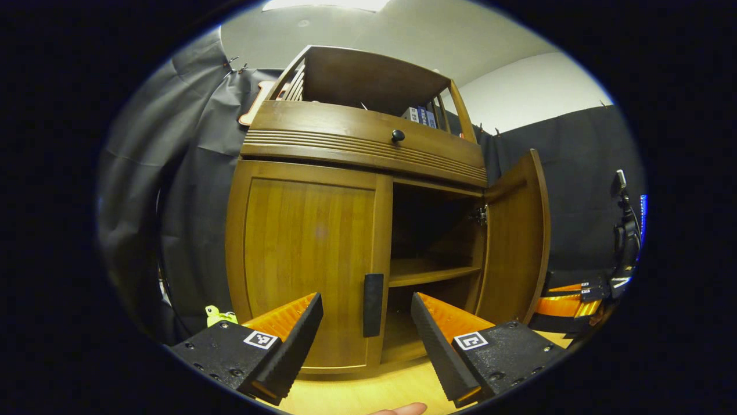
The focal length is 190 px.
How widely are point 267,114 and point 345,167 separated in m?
0.204

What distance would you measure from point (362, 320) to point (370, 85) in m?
0.870

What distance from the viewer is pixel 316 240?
0.284 m

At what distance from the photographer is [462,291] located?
1.459 ft

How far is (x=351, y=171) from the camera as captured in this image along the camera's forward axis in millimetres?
315

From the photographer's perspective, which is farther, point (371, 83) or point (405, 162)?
point (371, 83)

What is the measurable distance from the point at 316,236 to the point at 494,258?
0.404 meters

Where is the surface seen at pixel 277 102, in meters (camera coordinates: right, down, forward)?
(-0.189, -0.249, 0.294)

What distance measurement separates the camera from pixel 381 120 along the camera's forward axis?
356 millimetres

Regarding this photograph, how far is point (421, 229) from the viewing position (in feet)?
2.370

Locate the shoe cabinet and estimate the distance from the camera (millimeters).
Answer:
(369, 144), 334 millimeters

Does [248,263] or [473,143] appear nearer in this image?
[248,263]

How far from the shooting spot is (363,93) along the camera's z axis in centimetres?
66.7

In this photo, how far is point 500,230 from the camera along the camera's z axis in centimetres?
35.6

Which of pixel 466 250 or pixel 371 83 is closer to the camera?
pixel 466 250

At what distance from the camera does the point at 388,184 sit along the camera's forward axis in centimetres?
33.6

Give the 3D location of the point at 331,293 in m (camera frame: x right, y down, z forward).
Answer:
(-0.063, 0.165, 0.278)

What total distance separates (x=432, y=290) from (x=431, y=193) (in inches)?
17.06
